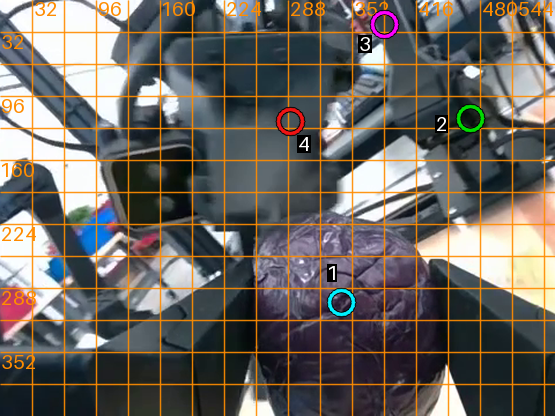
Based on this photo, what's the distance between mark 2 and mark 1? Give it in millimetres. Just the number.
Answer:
367
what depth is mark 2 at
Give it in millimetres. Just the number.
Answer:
372
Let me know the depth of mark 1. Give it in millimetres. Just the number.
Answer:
77
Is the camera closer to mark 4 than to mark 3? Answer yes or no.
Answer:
yes
